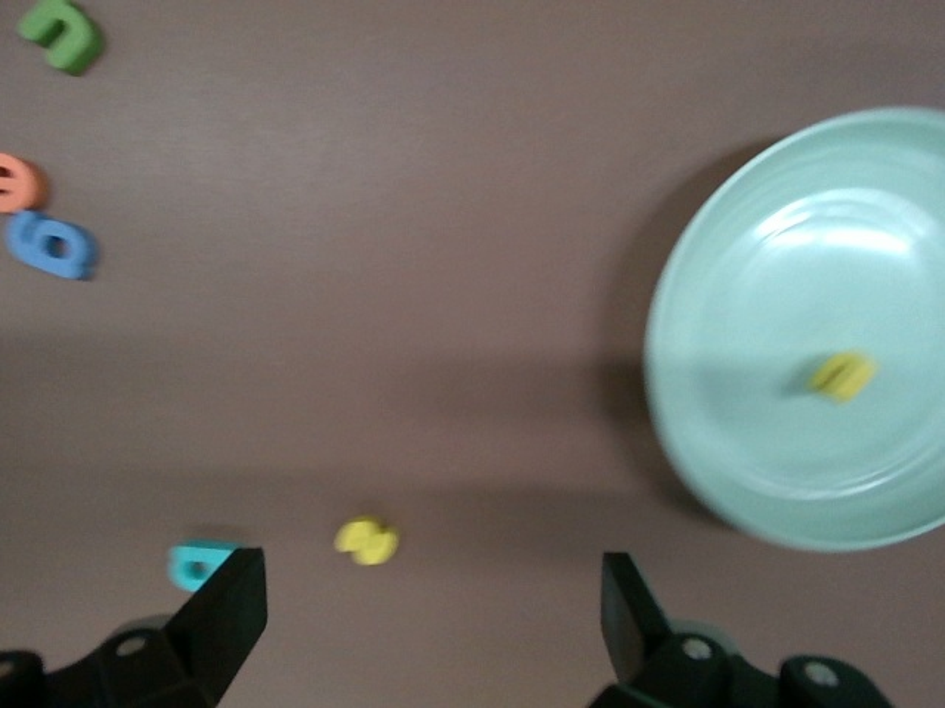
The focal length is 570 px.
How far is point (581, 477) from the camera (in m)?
0.288
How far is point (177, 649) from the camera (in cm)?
11.1
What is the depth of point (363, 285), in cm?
27.0
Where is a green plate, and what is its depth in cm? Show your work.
Location: (740, 297)
Opposite edges: (794, 134), (794, 547)
Size in the image = 547 - 134 = 413 px
Actual size ~ 18.9 cm
Distance from the camera = focal length * actual size / size in the image = 570 * 18.9 / 413 = 26.1 cm
